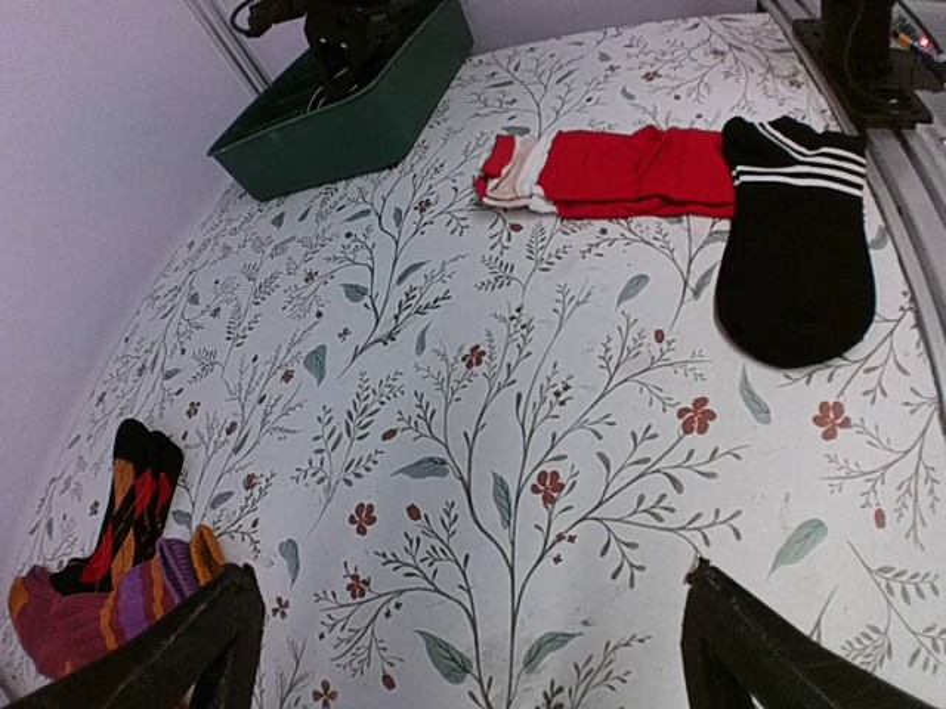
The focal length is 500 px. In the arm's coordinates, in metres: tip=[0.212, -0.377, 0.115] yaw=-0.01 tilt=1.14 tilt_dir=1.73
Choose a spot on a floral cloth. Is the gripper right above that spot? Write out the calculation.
Floral cloth: pixel (470, 427)
Spot straight below the gripper: (568, 638)
Gap right in the image ≈ -0.040 m
Gap up in the image ≈ 0.106 m
Image right, in the arm's axes = (cos(yaw), sin(yaw)) = (cos(-0.01), sin(-0.01)) = (1.000, -0.010)
Image up, in the arm's axes = (-sin(yaw), cos(yaw)) = (0.010, 1.000)
Move = gap right · image right + gap up · image up = -0.040 · (1.000, -0.010) + 0.106 · (0.010, 1.000) = (-0.039, 0.106) m
Target = tip + move = (0.212, -0.377) + (-0.039, 0.106) = (0.173, -0.271) m
Length of the move = √((-0.039)² + 0.106²) = 0.113 m
Lined up (within 0.02 m)? 0.113 ≥ 0.02, so no
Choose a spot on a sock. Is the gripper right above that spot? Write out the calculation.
Sock: pixel (795, 299)
Spot straight below the gripper: (568, 638)
Gap right in the image ≈ 0.132 m
Gap up in the image ≈ 0.128 m
Image right, in the arm's axes = (cos(yaw), sin(yaw)) = (cos(-0.01), sin(-0.01)) = (1.000, -0.010)
Image up, in the arm's axes = (-sin(yaw), cos(yaw)) = (0.010, 1.000)
Move = gap right · image right + gap up · image up = 0.132 · (1.000, -0.010) + 0.128 · (0.010, 1.000) = (0.133, 0.127) m
Target = tip + move = (0.212, -0.377) + (0.133, 0.127) = (0.345, -0.250) m
Length of the move = √(0.133² + 0.127²) = 0.184 m
Lined up (within 0.02 m)? 0.184 ≥ 0.02, so no
